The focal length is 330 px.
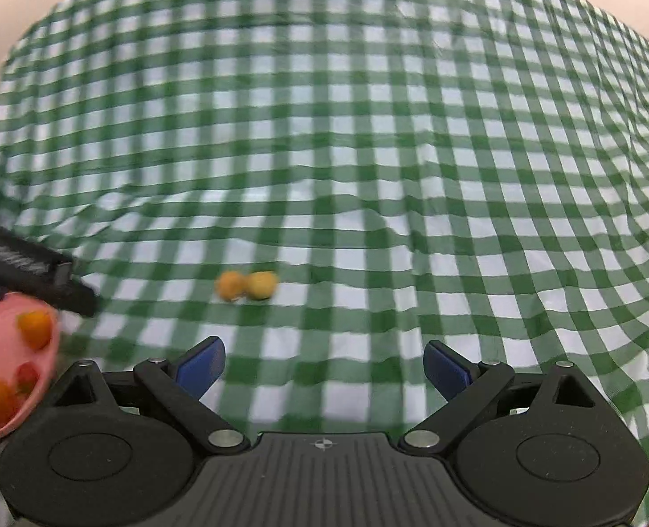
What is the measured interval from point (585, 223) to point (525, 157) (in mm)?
133

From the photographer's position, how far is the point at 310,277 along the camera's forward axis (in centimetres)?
33.4

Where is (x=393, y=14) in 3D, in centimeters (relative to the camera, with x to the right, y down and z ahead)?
(11.5, -42.1, 43.8)

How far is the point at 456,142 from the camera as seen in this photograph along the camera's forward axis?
0.434 metres

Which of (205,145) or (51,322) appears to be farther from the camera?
(205,145)

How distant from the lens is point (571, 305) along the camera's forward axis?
27.7 cm

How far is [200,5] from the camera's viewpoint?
0.406 meters

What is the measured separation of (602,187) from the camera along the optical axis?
0.373m

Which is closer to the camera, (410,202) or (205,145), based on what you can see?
(410,202)

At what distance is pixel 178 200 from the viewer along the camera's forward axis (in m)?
0.436

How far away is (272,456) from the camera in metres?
0.053

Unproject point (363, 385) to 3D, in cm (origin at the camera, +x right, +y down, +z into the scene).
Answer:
(2.8, 8.9, 23.0)

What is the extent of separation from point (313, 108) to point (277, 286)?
296mm

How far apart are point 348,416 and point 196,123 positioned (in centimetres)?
46.6

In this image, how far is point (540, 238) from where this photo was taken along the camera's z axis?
1.149ft

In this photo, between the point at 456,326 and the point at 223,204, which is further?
the point at 223,204

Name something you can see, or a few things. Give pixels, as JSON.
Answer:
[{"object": "dark bar", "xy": [26, 273]}]

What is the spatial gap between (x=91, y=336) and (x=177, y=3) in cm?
53.3
